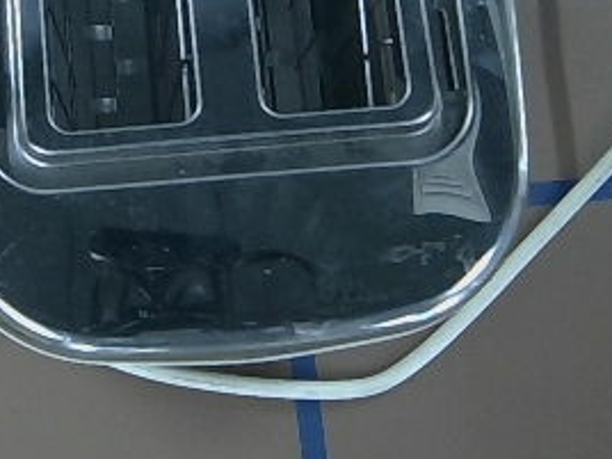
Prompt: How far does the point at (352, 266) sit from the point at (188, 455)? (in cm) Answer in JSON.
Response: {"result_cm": 19.9}

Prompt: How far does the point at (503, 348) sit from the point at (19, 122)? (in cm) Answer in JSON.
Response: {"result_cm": 26.4}

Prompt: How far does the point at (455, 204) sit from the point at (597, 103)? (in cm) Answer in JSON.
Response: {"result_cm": 22.9}

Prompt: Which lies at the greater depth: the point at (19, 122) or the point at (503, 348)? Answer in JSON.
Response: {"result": "point at (503, 348)"}

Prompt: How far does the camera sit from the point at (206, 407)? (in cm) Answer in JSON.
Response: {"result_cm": 43.6}

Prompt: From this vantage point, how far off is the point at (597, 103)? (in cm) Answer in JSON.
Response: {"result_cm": 47.3}

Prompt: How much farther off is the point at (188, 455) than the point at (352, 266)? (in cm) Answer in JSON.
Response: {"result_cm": 17.1}

